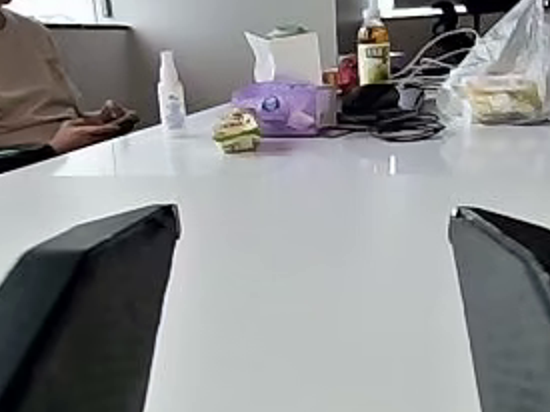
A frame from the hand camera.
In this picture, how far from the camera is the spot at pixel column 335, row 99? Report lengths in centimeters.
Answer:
It's 84.8 centimeters away.
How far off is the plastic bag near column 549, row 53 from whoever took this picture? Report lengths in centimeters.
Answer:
The depth is 75.5 centimeters.
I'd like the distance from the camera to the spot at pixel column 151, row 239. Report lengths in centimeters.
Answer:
The depth is 9.2 centimeters.
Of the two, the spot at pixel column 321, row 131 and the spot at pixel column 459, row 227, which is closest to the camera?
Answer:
That would be the spot at pixel column 459, row 227.
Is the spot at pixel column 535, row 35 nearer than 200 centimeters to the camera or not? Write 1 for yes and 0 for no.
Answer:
1
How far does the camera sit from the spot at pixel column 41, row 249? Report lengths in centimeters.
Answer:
I'd say 7.8 centimeters.
